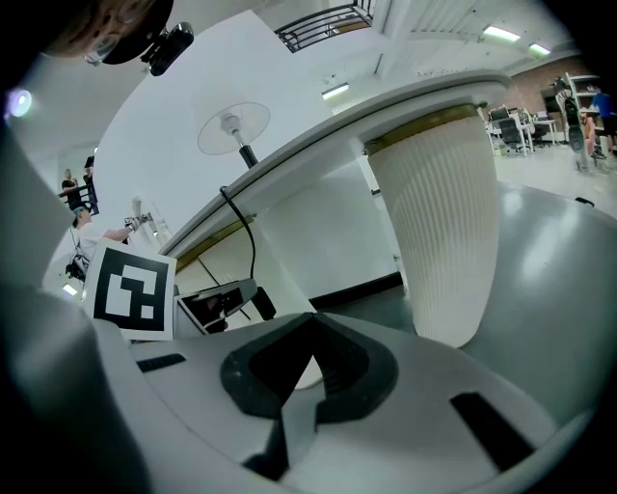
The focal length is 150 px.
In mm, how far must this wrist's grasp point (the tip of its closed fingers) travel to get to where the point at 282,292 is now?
420

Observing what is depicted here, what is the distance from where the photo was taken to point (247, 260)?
397 mm

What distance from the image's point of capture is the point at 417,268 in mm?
314

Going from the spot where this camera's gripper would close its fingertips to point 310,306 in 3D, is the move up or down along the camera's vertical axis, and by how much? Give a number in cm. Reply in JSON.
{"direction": "down", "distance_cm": 23.2}

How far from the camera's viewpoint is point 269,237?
81.4 centimetres

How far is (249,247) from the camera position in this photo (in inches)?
16.35

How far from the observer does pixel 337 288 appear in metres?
0.879

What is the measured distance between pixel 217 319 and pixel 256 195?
0.171 metres

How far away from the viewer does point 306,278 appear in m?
0.889

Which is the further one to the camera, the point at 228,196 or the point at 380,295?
the point at 380,295

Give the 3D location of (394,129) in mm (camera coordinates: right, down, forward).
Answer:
(138, -190, 186)

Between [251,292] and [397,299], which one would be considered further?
[397,299]

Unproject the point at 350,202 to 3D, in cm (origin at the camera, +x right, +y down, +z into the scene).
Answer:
(18.3, -19.9, 66.7)

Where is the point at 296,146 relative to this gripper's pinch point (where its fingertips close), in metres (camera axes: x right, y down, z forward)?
(-0.011, -0.165, 0.041)

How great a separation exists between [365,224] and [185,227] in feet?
2.285

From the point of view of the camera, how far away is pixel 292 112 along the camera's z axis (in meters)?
0.517

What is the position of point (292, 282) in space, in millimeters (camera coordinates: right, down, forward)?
(-77, 153, 568)

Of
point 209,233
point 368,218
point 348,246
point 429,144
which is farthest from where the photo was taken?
point 348,246

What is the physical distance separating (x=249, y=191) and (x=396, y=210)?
29.5 centimetres

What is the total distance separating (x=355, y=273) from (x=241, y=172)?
2.740ft

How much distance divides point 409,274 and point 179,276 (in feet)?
2.040

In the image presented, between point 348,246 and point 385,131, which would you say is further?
point 348,246

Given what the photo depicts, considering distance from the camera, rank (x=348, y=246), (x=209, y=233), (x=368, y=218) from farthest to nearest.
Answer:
(x=348, y=246), (x=368, y=218), (x=209, y=233)

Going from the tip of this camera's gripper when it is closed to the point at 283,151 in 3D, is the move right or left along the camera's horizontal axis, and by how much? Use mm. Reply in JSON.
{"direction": "left", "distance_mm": 25}

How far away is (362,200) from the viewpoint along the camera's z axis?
65.5 centimetres

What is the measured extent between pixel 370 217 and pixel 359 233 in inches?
3.96

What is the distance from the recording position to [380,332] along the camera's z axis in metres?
0.072
